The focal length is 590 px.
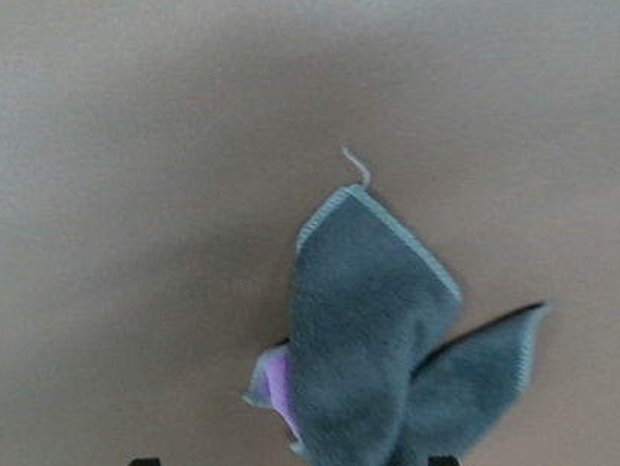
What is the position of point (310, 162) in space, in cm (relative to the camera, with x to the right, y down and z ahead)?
(0.1, -3.5, 29.5)

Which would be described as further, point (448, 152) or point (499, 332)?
point (499, 332)

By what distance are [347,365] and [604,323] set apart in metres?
0.144

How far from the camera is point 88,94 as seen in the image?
0.952ft

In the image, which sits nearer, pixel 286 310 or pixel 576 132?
pixel 576 132

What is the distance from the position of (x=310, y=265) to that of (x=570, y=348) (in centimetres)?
15.4

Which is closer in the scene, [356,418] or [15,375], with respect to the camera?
[356,418]

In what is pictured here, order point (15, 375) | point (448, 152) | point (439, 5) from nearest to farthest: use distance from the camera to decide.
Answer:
point (439, 5) < point (448, 152) < point (15, 375)

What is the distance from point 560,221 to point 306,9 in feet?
0.535

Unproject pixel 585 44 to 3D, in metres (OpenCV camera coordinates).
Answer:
(0.127, -0.086, 0.265)

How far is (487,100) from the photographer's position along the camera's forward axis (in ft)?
0.911

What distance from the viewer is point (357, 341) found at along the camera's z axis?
0.309 m

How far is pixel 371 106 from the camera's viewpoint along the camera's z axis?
28.3 cm

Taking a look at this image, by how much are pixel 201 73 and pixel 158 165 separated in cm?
5.2

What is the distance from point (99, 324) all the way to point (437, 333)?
0.625 ft

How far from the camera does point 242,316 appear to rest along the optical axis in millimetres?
327

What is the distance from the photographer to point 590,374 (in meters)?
0.323

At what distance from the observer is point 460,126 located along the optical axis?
283mm

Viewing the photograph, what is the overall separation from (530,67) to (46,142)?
0.238m

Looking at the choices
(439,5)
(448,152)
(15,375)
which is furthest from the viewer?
(15,375)

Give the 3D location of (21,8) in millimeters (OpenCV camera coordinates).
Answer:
(-132, -103, 279)

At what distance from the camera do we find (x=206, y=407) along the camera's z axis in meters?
0.349

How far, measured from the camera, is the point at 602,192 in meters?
0.288
